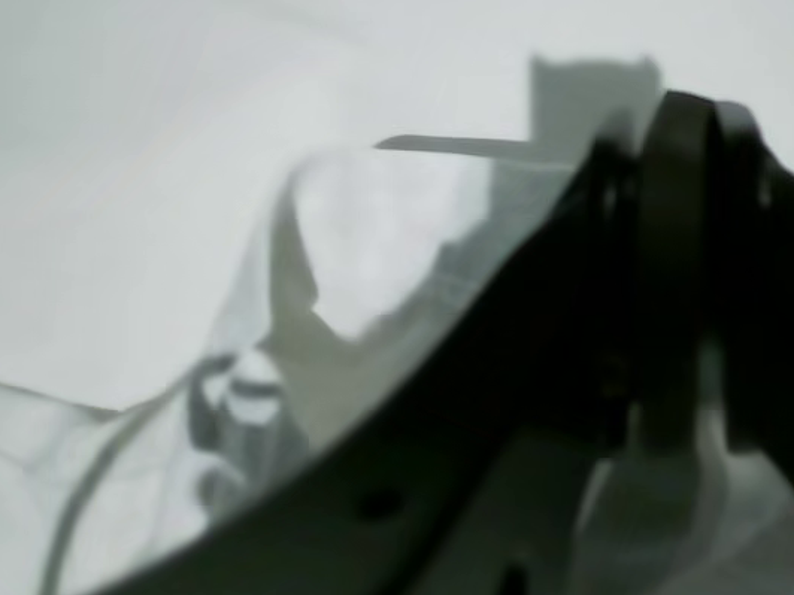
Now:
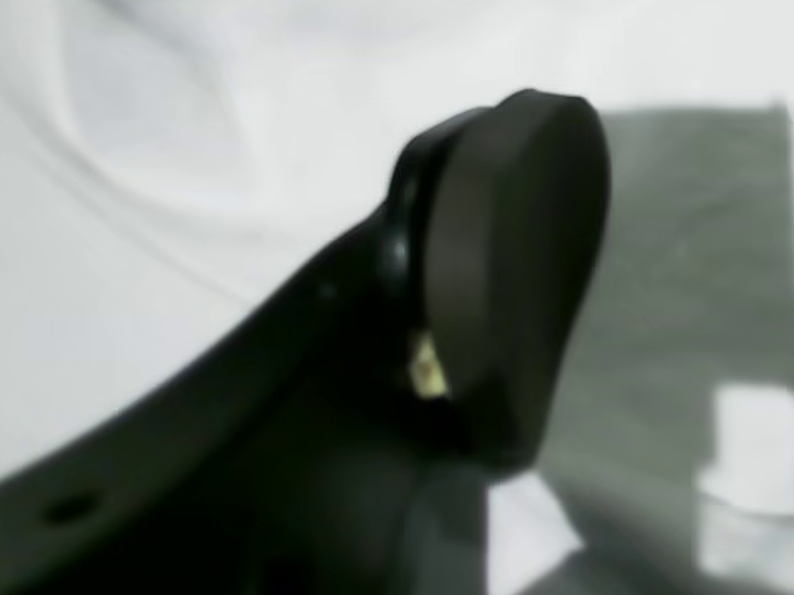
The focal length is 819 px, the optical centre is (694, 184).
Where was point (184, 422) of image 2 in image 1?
on the gripper
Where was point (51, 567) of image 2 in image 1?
on the gripper
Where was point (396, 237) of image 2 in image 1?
on the gripper
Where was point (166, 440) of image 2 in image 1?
on the gripper
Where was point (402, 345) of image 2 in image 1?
on the gripper
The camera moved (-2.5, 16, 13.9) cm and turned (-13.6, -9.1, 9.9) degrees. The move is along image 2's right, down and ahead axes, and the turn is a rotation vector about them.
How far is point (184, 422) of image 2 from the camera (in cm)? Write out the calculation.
Match in image 1: it moves with the camera, so can't triangulate
Estimated depth ≈ 6.3 cm
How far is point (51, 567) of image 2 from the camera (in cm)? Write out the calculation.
Match in image 1: it moves with the camera, so can't triangulate
Estimated depth ≈ 4.8 cm
